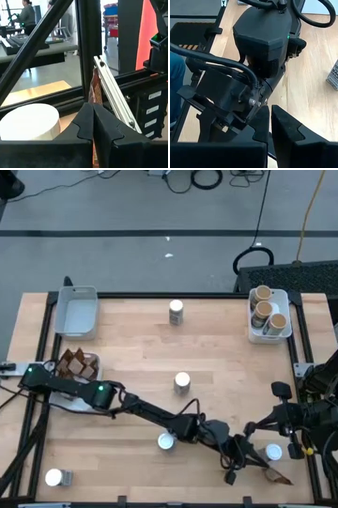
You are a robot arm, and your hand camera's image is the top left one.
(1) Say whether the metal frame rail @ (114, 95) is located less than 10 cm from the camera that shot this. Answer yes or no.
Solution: No
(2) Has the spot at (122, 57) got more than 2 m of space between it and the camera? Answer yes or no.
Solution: Yes
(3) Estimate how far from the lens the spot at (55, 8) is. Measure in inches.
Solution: 9.1 in
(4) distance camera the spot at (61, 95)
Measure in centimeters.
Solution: 33.2 cm
